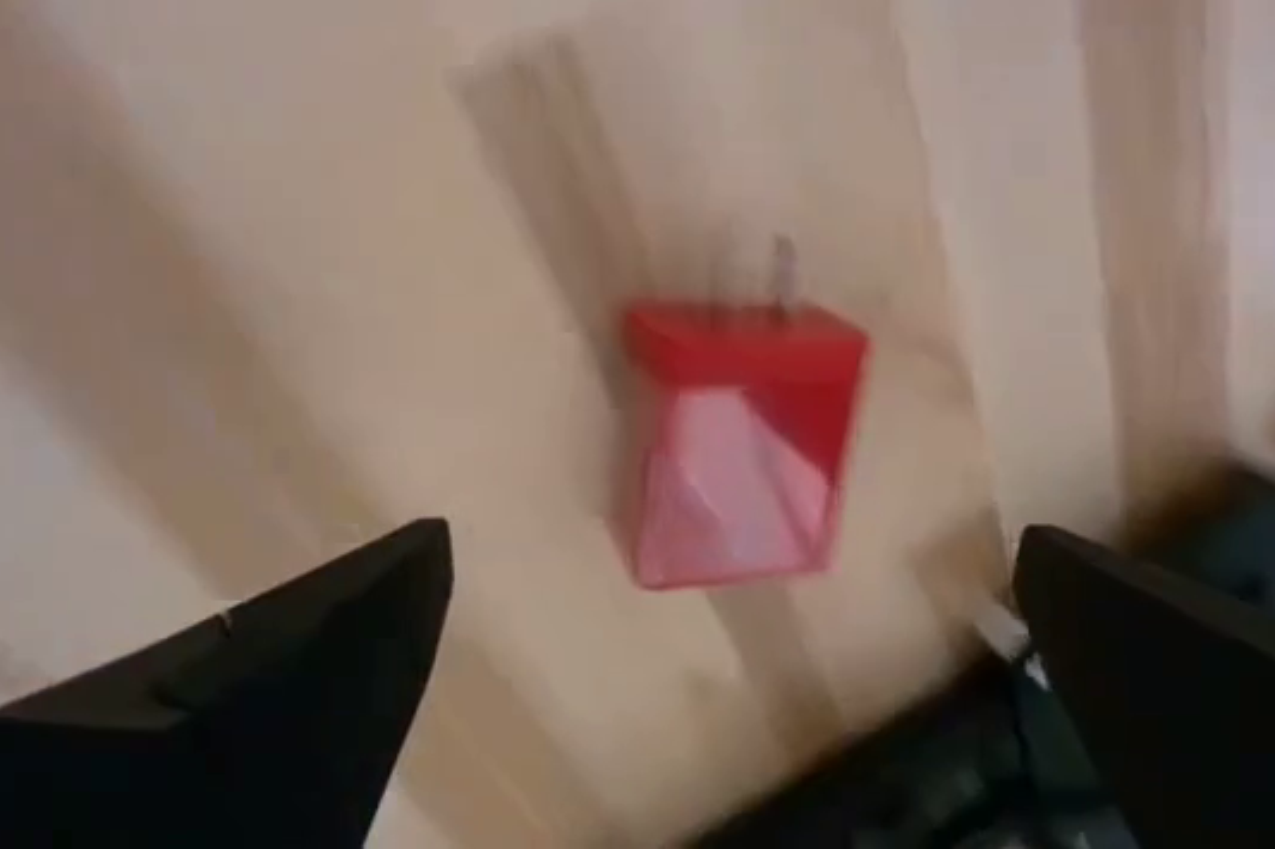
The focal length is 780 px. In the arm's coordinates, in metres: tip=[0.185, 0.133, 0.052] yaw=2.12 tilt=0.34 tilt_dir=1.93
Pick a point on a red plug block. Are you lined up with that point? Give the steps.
Red plug block: pixel (735, 455)
Spot straight below the gripper: (608, 383)
Error right in the picture ≈ 0.019 m
Error up in the picture ≈ -0.008 m
Picture right, in the arm's axes = (cos(yaw), sin(yaw)) = (cos(2.12), sin(2.12)) = (-0.522, 0.853)
Picture up, in the arm's axes = (-sin(yaw), cos(yaw)) = (-0.853, -0.522)
Move = error right × picture right + error up × picture up = 0.019 × (-0.522, 0.853) + (-0.008) × (-0.853, -0.522) = (-0.003, 0.020) m
Target = tip + move = (0.185, 0.133) + (-0.003, 0.020) = (0.182, 0.153) m
Length of the move = √((-0.003)² + 0.020²) = 0.02022 m
Lined up (within 0.02 m)? 0.02022 ≥ 0.02, so no
